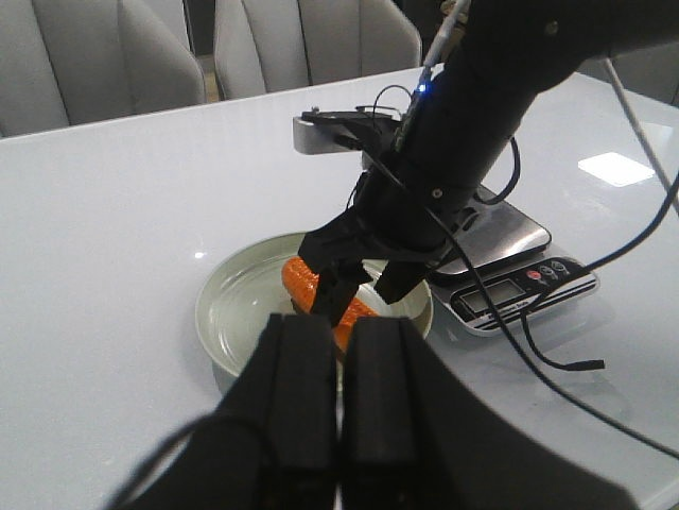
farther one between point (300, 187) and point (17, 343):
point (300, 187)
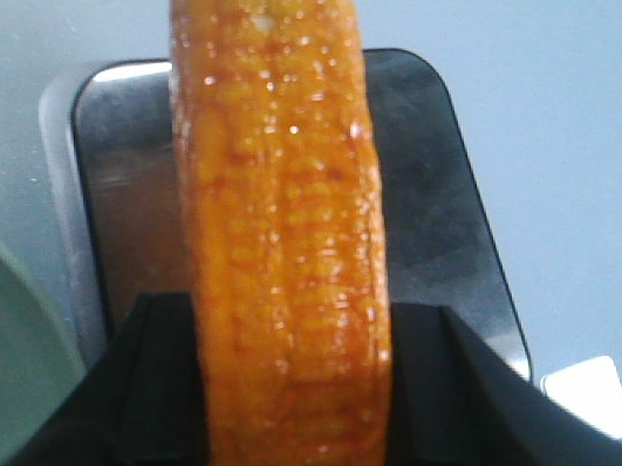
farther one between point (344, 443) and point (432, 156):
point (432, 156)
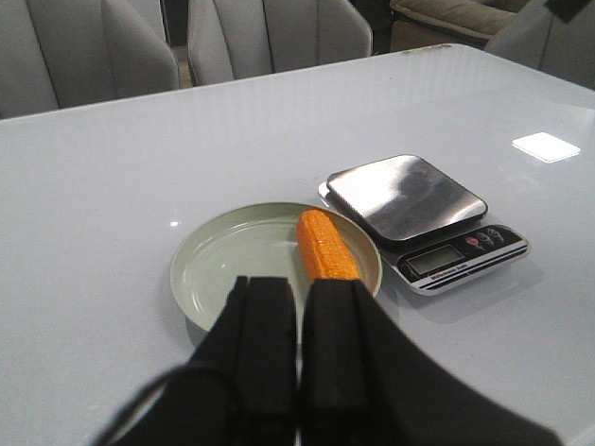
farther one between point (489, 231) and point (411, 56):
point (411, 56)
